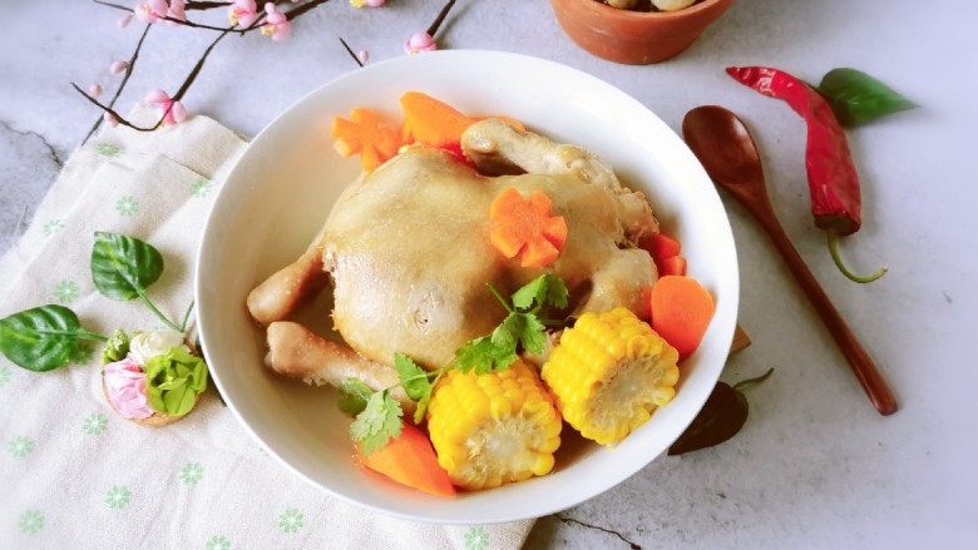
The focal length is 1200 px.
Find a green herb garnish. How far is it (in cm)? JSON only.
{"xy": [468, 360], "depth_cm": 46.2}
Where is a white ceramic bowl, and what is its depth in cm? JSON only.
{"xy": [316, 179], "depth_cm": 54.6}
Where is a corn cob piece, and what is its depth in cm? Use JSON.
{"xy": [611, 375], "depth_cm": 45.1}
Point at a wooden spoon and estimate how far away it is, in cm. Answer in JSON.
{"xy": [752, 193], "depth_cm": 58.1}
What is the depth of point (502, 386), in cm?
45.8
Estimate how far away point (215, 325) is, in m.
0.494
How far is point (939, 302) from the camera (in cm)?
57.7
